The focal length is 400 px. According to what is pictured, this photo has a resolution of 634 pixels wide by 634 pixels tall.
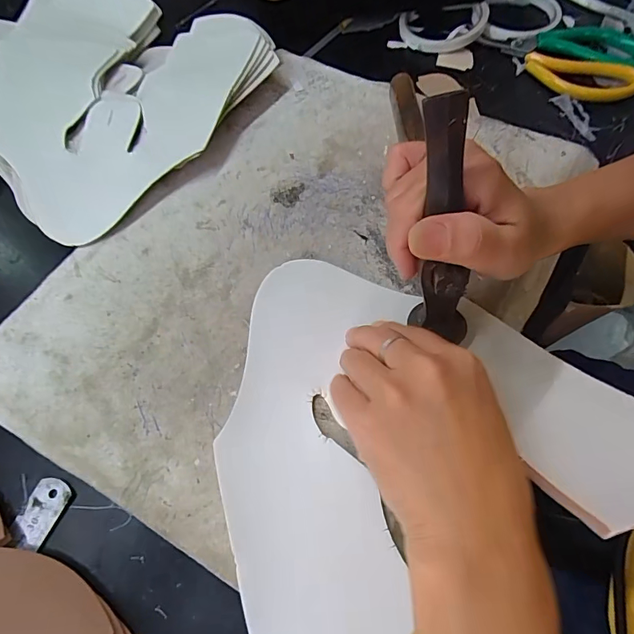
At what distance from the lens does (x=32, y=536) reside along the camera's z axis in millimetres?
236

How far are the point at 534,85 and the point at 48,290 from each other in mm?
470

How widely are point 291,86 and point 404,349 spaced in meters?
0.309

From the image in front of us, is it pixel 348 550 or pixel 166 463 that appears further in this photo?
pixel 166 463

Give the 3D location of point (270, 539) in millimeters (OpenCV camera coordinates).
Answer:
(-25, 120, 206)

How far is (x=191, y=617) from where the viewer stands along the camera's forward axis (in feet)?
0.703

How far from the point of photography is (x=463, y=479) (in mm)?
151

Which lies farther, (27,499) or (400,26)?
(400,26)

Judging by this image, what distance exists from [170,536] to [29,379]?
0.474 ft

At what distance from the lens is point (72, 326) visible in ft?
0.914

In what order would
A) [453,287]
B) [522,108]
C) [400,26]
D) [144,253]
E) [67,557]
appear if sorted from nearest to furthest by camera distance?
[453,287] < [67,557] < [144,253] < [522,108] < [400,26]

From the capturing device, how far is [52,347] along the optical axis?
10.61 inches

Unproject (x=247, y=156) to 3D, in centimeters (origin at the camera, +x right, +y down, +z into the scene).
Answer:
(-6.0, -13.6, 35.1)

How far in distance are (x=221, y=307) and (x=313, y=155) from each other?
6.16 inches

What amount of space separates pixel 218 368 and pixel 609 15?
53.8 centimetres

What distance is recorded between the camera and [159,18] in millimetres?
453

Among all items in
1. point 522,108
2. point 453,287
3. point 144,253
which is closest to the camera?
point 453,287

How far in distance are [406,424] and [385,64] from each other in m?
0.428

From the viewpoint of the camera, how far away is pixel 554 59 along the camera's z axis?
1.367 ft

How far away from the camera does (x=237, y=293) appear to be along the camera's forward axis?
0.288m

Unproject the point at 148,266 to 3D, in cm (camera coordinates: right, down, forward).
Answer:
(-12.7, -3.7, 30.1)

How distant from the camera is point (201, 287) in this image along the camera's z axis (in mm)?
291
